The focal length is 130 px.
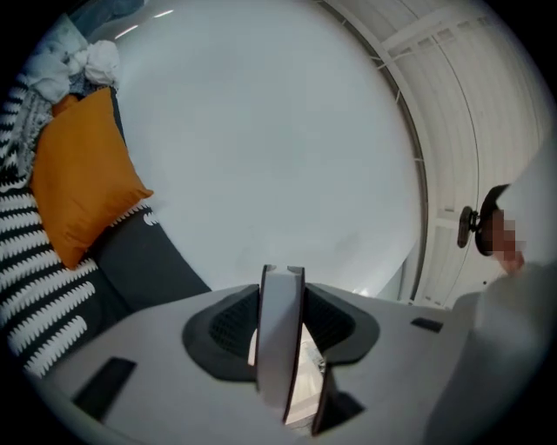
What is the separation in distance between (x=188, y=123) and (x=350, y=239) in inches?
36.43

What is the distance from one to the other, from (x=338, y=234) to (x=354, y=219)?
0.449 ft

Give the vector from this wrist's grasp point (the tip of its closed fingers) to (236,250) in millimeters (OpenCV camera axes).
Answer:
(-180, 62, 380)

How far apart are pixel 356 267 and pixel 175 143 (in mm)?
1114

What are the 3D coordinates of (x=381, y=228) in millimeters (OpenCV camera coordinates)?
(714, 48, 797)

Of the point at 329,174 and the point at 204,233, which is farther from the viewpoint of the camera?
the point at 329,174

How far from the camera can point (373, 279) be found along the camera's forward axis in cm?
88.3

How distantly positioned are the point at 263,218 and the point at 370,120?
93.0 centimetres

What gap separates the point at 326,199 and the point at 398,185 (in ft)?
2.526

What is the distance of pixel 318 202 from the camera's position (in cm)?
58.1

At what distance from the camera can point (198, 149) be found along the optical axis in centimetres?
38.5

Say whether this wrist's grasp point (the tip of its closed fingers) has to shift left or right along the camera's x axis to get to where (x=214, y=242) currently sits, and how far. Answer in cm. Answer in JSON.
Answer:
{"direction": "left", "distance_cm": 25.4}

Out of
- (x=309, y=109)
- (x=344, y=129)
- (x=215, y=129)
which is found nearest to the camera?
(x=215, y=129)

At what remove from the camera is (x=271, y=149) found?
18.65 inches

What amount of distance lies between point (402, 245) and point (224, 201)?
152.6 cm

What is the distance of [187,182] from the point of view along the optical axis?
39.1 centimetres

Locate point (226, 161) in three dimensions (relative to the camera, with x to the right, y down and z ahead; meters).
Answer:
(-0.193, -0.216, 0.427)

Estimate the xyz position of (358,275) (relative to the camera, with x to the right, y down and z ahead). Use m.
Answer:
(0.531, 0.376, 0.787)

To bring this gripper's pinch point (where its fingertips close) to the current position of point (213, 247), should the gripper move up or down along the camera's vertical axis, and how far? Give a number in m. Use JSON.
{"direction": "down", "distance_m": 0.044}

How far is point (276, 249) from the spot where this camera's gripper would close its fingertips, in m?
0.444

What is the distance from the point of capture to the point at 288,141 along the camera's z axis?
49.1 cm

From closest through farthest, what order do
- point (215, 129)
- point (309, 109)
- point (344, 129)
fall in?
point (215, 129), point (309, 109), point (344, 129)

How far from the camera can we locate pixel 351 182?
63.4cm

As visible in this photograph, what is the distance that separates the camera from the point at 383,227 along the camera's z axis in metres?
0.804

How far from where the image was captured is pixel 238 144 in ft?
1.413

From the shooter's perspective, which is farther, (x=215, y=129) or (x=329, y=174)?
(x=329, y=174)
